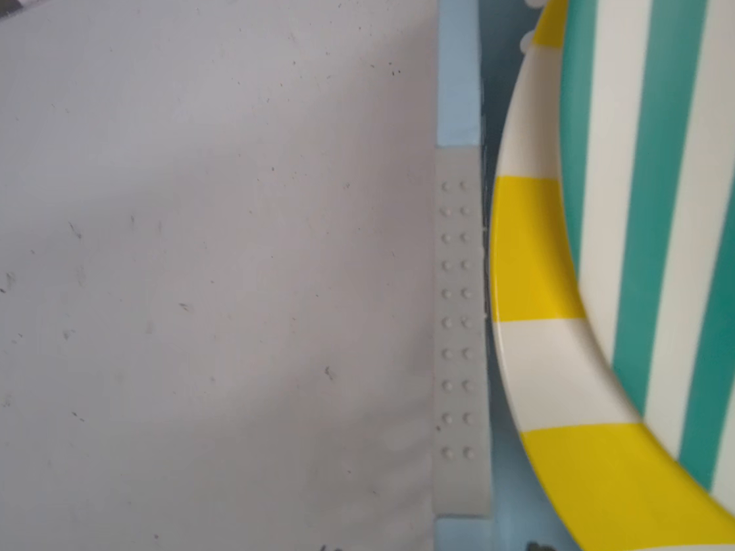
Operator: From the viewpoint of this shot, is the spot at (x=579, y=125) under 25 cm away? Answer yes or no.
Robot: yes
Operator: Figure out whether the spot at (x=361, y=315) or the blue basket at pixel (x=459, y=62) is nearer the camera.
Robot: the blue basket at pixel (x=459, y=62)
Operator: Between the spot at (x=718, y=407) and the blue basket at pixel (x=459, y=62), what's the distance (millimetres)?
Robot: 123 mm
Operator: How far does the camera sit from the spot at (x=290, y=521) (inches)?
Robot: 6.6 in
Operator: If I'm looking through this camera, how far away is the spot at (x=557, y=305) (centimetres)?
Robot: 12.5 cm
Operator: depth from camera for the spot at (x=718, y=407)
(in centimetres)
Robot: 11.3 cm
